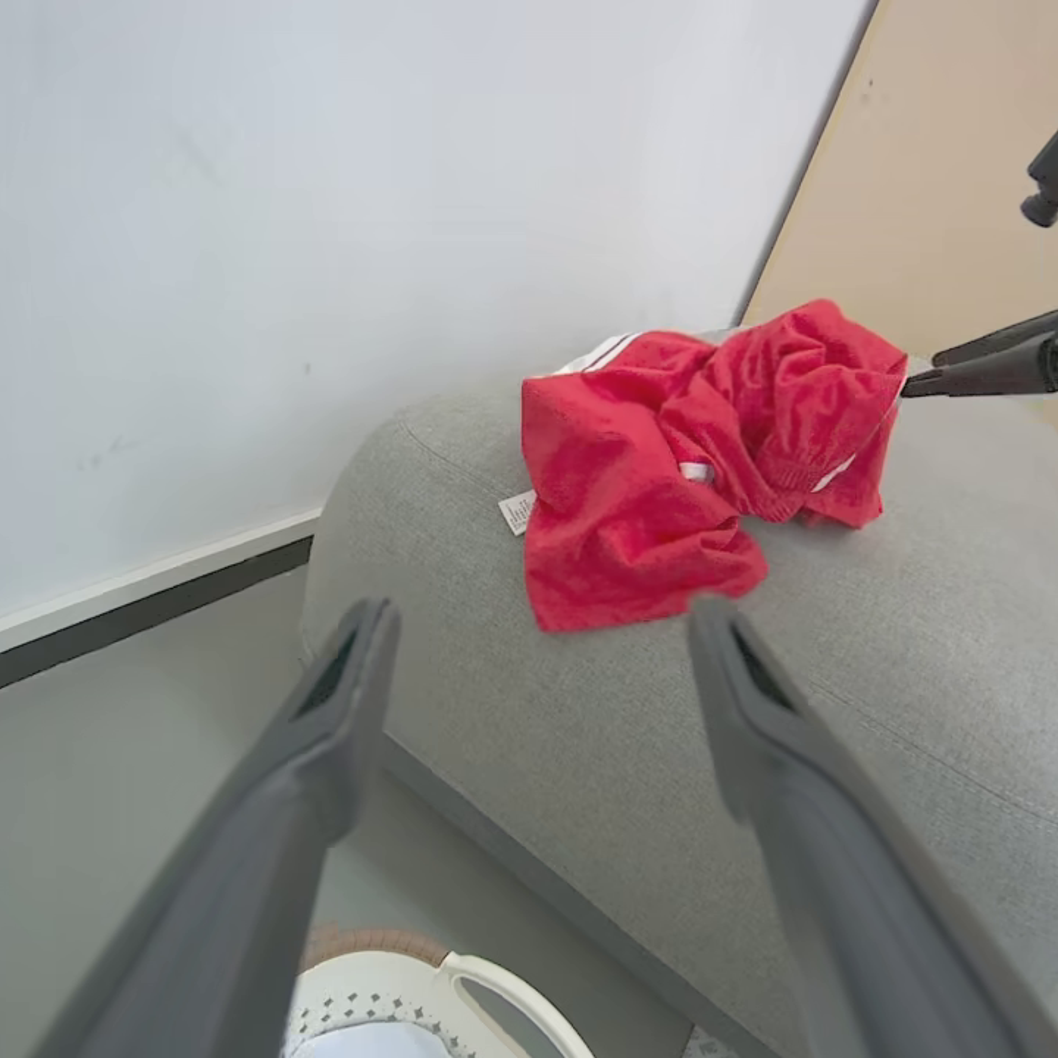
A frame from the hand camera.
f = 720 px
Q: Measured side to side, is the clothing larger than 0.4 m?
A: No.
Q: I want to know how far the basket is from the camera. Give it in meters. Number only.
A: 0.394
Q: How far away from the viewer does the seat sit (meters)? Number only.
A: 0.400
